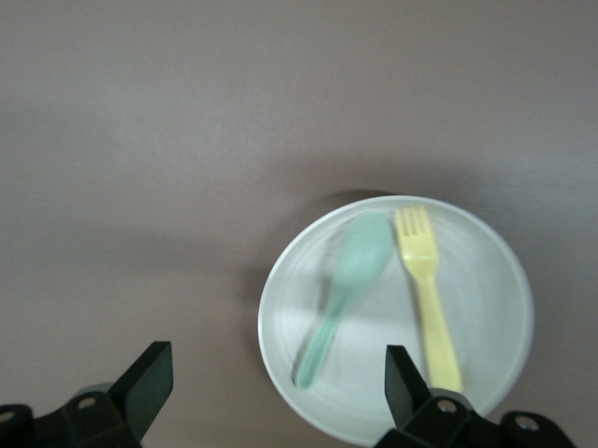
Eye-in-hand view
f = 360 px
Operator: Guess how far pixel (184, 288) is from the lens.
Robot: It's about 29.4 cm away.
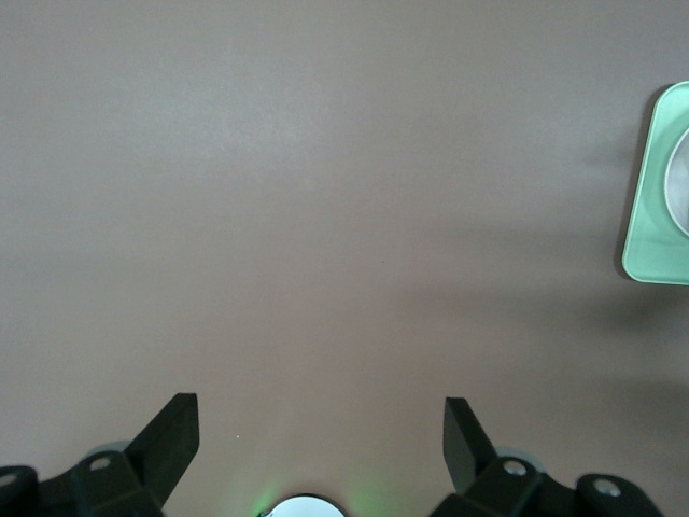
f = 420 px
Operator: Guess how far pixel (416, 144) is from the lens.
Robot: It's about 57.4 cm away.
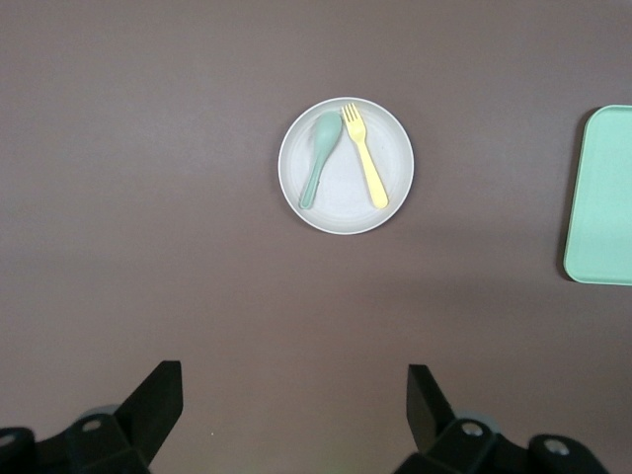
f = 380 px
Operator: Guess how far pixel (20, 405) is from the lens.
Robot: It's about 66.7 cm away.
